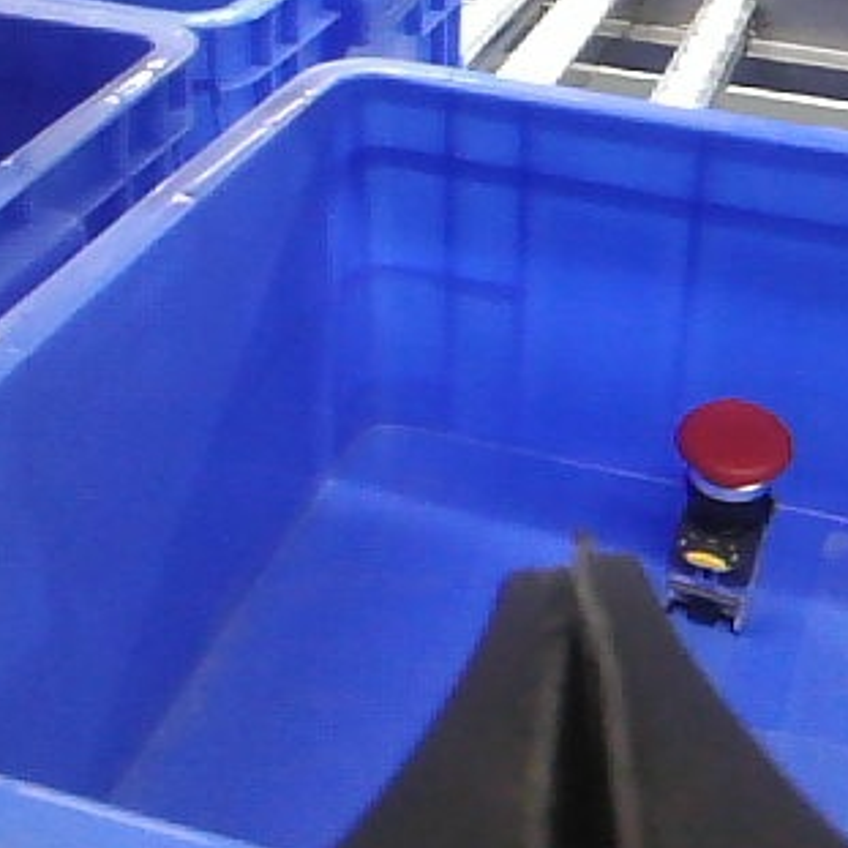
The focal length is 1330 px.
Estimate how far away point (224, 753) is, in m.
0.39
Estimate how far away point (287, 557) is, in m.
0.46
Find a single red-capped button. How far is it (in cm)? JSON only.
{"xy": [732, 448], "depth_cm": 41.8}
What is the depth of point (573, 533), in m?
0.47
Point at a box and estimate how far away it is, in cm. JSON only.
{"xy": [96, 492], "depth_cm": 34.4}
